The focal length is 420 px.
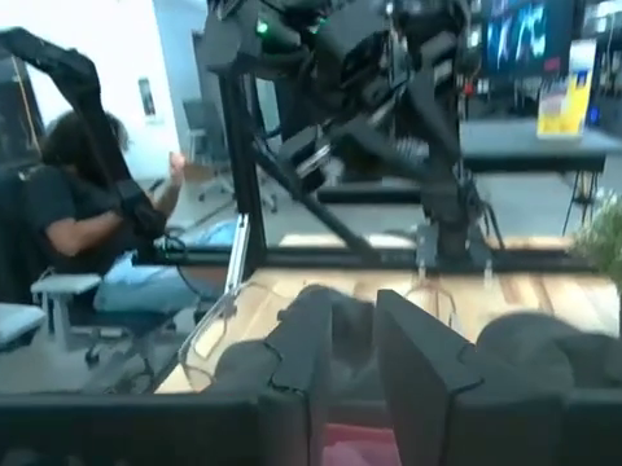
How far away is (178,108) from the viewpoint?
499.3cm

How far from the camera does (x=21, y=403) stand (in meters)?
0.034

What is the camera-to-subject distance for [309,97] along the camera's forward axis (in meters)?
0.373

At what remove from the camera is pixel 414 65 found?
350 mm

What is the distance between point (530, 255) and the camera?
0.725m

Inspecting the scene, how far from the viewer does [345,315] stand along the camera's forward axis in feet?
1.358

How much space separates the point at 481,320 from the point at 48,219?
1527 mm

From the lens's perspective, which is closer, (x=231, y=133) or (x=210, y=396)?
(x=210, y=396)

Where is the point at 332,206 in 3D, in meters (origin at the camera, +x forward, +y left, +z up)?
(1.136, -0.058, 0.072)

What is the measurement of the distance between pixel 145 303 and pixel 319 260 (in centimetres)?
105.1

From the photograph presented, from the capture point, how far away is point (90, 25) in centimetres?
433.8

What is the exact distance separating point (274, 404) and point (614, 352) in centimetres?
50.4

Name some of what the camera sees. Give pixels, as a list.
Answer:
- table (528,303)

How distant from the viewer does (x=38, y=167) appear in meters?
1.618

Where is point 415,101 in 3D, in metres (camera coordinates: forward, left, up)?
(0.338, -0.085, 0.107)

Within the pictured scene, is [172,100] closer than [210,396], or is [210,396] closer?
[210,396]

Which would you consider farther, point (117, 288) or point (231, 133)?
point (117, 288)

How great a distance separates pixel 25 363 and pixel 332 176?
79.63 inches
